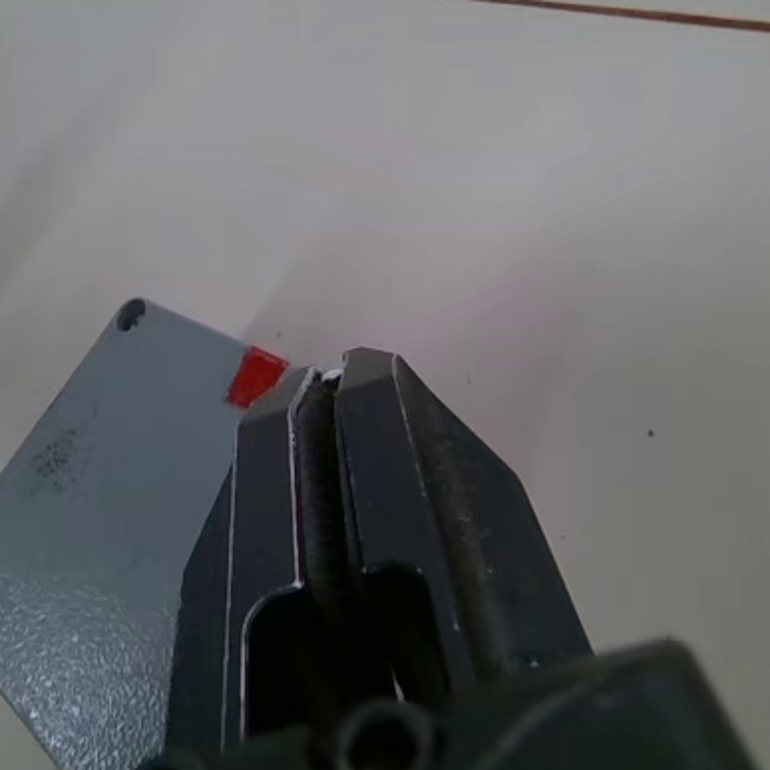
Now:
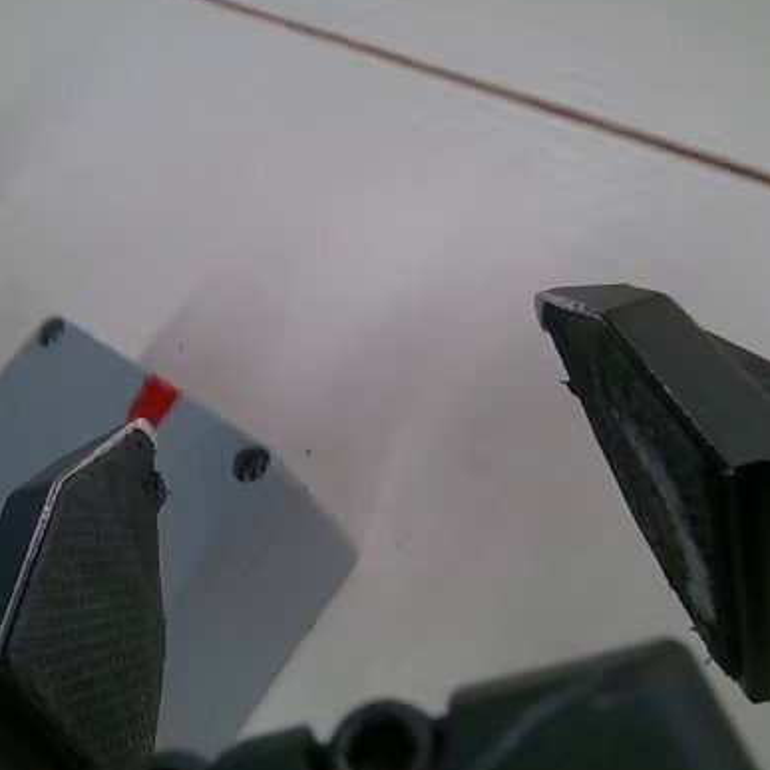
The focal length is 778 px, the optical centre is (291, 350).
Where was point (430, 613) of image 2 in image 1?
hidden
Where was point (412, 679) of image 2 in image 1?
hidden
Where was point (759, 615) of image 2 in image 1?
on the gripper
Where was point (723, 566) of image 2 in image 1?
on the gripper
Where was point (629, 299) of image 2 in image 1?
on the gripper
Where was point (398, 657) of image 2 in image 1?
hidden
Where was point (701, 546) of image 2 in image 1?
on the gripper
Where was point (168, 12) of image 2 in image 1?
out of view
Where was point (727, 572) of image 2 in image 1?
on the gripper
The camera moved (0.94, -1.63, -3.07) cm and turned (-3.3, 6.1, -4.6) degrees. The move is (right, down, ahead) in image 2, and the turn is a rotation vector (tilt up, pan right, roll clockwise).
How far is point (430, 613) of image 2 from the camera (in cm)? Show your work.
Same point in image 1: hidden, so can't triangulate
Estimated depth ≈ 16.5 cm
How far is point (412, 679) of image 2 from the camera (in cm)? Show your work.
Same point in image 1: hidden, so can't triangulate
Estimated depth ≈ 15.9 cm
